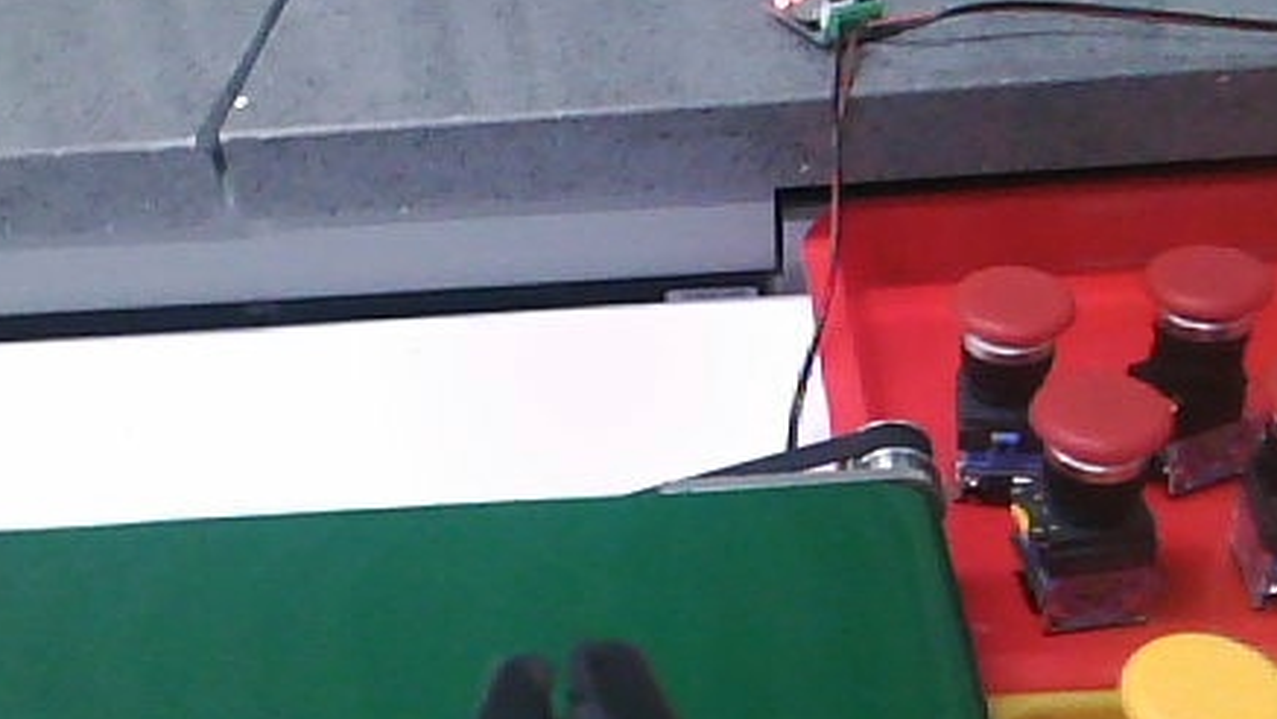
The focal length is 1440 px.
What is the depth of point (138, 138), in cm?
56.8
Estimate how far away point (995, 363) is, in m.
0.46
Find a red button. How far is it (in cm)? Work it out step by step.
Pixel: (1018, 308)
Opposite edges: (957, 306), (1073, 306)
Apparent size = 1073 - 957 = 116 px
Real size ≈ 3.5 cm
Distance = focal length * real size / apparent size = 1440 * 3.5 / 116 = 43.4 cm
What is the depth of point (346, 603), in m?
0.39
